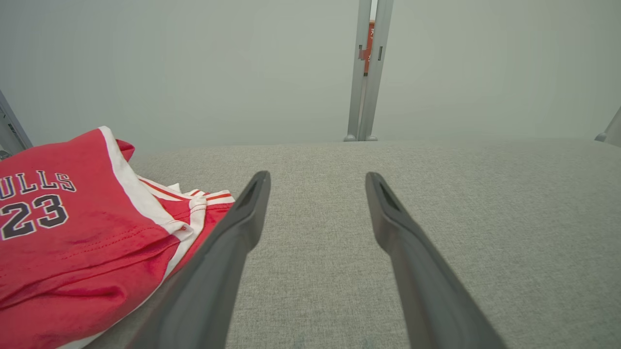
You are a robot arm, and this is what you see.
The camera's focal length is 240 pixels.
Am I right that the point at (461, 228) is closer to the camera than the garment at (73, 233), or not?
No
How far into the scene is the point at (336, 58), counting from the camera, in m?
0.644 metres.
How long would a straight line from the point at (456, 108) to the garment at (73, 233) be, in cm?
Around 88.0 centimetres, point to point.
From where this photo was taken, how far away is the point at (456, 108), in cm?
Approximately 73.5 centimetres.
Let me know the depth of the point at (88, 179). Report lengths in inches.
8.2 inches, roughly.
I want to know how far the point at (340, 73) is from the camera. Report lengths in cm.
Close to 66.4 centimetres.
